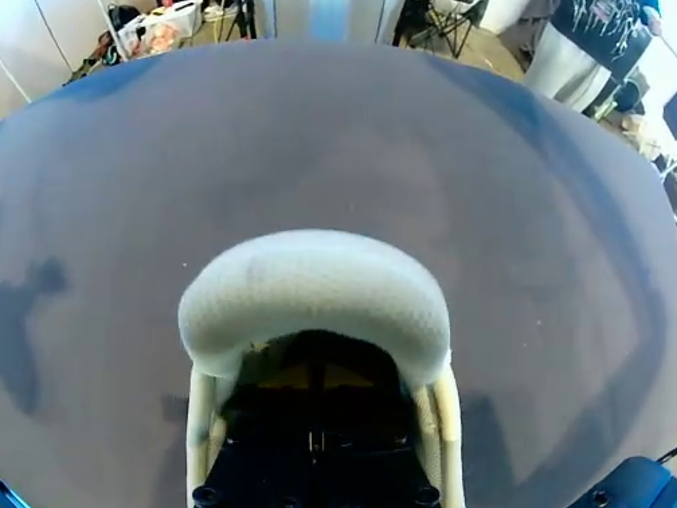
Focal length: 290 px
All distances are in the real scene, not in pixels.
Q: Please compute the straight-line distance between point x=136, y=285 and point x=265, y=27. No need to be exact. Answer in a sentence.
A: The segment joining point x=136, y=285 and point x=265, y=27 has a length of 0.67 metres.
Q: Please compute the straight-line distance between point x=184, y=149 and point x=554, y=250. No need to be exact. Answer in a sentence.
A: The segment joining point x=184, y=149 and point x=554, y=250 has a length of 0.29 metres.
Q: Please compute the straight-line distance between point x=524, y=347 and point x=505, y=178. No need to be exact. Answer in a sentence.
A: The segment joining point x=524, y=347 and point x=505, y=178 has a length of 0.13 metres.
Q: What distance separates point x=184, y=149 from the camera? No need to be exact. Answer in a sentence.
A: Measured from the camera, point x=184, y=149 is 0.17 metres away.
